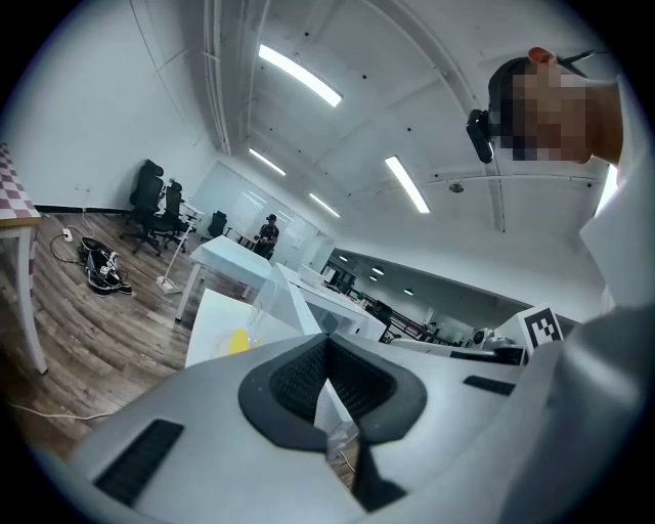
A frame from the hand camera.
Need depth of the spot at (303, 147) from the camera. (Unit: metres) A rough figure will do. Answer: Depth: 3.99 metres.
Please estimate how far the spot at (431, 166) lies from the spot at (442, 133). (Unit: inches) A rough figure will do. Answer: Just about 29 inches.
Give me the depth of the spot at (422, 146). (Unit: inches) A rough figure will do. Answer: It's roughly 83 inches from the lens.
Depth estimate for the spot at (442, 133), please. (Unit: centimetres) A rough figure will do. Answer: Close to 163 centimetres.
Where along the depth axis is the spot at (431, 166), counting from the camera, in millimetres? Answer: Approximately 2327 millimetres.
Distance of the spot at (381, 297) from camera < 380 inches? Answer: yes
